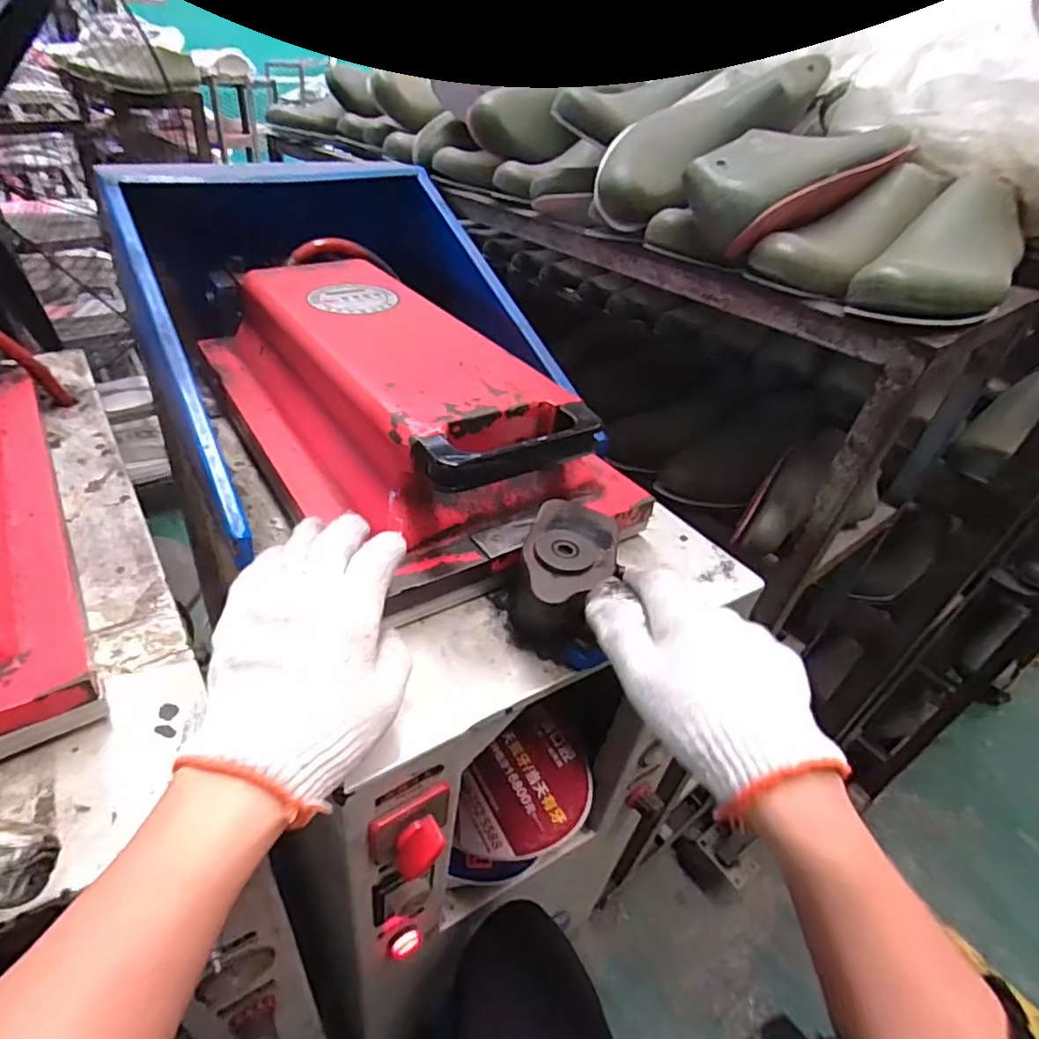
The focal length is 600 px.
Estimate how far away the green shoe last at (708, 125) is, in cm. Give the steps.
Opposite edges: (592, 203), (829, 61)
True size ≈ 26.7 cm
Apparent size = √((829 - 592)² + (203 - 61)²) = 276 px
Distance = focal length × true size / apparent size = 600 × 26.7 / 276 = 58.0 cm
